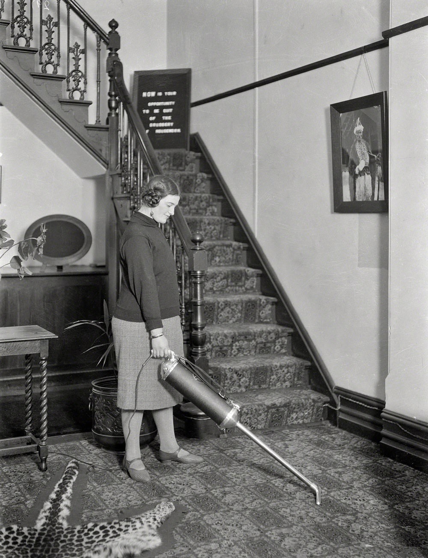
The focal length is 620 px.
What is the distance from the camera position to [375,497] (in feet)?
11.6

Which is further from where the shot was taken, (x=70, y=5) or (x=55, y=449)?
(x=70, y=5)

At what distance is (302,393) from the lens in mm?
5145

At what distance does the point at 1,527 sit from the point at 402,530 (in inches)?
78.1

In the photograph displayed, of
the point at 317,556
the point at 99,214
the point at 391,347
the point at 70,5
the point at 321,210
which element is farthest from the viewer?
the point at 99,214

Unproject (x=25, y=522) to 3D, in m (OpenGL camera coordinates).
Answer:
(-0.94, -1.22, -3.10)

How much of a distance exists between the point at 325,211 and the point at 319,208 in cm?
9

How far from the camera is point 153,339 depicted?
363 centimetres

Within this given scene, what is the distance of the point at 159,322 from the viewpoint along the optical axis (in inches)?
142

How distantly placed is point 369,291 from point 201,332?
1.31 metres

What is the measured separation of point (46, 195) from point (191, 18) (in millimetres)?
2725

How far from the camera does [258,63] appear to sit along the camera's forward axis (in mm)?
6184

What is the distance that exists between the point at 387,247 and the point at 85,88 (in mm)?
3447

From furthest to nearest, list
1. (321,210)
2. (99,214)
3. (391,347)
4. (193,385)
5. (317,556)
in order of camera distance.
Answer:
(99,214), (321,210), (391,347), (193,385), (317,556)

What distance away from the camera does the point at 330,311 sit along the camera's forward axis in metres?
5.18

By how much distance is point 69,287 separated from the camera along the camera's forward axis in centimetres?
648

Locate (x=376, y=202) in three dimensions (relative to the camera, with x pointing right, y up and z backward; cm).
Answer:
(120, 57, -459)

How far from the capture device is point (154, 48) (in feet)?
25.5

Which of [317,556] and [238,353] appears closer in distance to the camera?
[317,556]

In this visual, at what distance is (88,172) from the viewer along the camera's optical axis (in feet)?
23.1

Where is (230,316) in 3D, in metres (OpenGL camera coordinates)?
(0.15, -0.35, -5.78)

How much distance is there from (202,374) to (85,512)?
1386mm

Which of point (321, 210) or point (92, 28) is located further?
point (92, 28)
